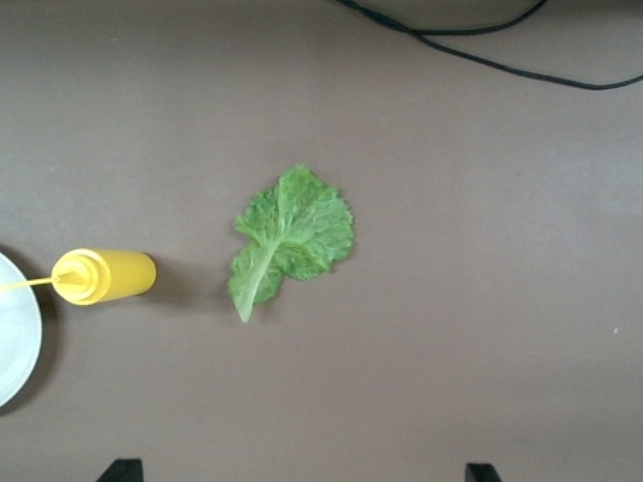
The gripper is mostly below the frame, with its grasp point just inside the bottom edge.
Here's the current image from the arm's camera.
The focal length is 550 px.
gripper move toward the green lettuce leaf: left by 1.3 in; up by 2.6 in; forward by 17.2 in
